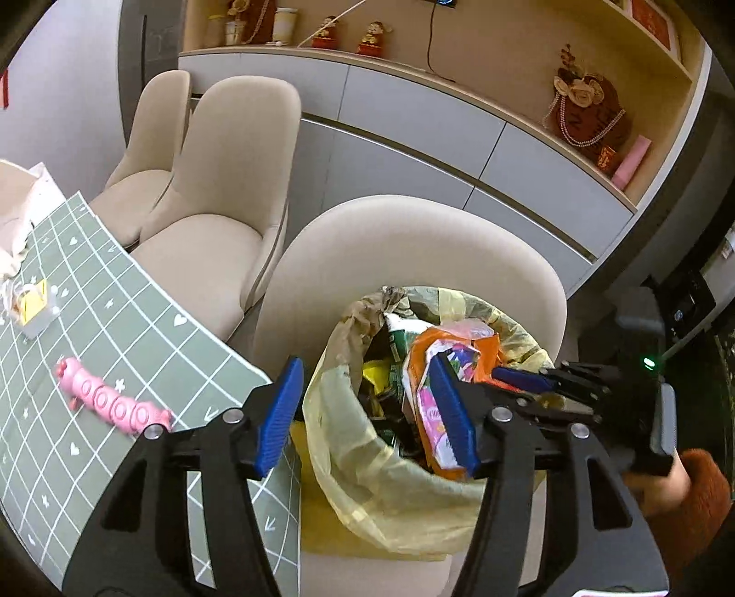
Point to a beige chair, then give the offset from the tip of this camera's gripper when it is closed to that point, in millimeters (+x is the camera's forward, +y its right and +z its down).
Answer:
(413,239), offset (139, 48, -87)

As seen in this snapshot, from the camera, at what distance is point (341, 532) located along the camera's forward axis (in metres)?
0.306

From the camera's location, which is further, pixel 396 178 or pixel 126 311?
pixel 396 178

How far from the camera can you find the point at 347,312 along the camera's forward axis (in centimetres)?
23.3

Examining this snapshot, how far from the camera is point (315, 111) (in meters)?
0.685

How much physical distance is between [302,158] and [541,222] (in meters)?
0.727

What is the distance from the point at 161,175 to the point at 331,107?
806 mm

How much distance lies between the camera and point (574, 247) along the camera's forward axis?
61.0 centimetres

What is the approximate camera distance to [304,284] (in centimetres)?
27.0

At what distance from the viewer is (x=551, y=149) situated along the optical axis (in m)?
0.490

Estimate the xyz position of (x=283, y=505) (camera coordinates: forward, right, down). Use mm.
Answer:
(184, -70, 183)

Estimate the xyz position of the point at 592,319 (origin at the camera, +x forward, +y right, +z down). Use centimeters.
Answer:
(166.7, 179.1, 21.1)

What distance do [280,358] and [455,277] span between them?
0.214 metres

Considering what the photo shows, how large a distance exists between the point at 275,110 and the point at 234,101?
0.485 ft

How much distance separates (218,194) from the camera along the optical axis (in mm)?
772

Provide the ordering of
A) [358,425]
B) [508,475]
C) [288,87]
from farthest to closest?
[288,87], [358,425], [508,475]

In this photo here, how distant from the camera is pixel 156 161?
864 mm

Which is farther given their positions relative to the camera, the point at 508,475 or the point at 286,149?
the point at 286,149
